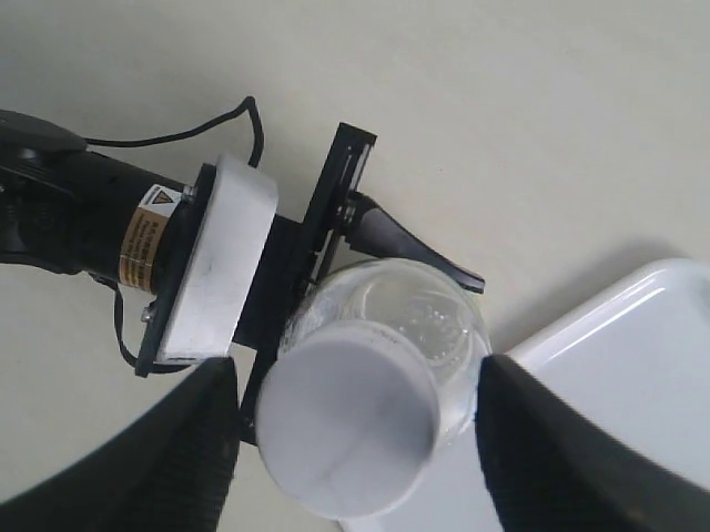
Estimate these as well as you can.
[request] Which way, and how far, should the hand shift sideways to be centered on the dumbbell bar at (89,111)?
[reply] This photo doesn't show any dumbbell bar.
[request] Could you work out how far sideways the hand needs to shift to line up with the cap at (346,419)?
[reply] 3 millimetres to the left
